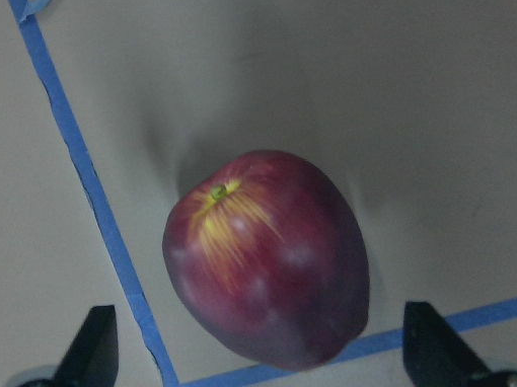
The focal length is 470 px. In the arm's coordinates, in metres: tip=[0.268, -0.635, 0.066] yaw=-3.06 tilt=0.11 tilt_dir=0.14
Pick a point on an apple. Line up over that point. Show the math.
Apple: pixel (271, 257)
Going straight down, the gripper lands at: (257, 308)
Offset right in the image ≈ 0.005 m
Offset up in the image ≈ 0.017 m
Image right, in the arm's axes = (cos(yaw), sin(yaw)) = (cos(-3.06), sin(-3.06)) = (-0.997, -0.082)
Image up, in the arm's axes = (-sin(yaw), cos(yaw)) = (0.082, -0.997)
Move = offset right × image right + offset up × image up = 0.005 × (-0.997, -0.082) + 0.017 × (0.082, -0.997) = (-0.004, -0.017) m
Goal = tip + move = (0.268, -0.635) + (-0.004, -0.017) = (0.264, -0.652) m
Length of the move = √((-0.004)² + (-0.017)²) = 0.017 m
Lined up before the move (within 0.02 m)? 0.017 < 0.02, so yes
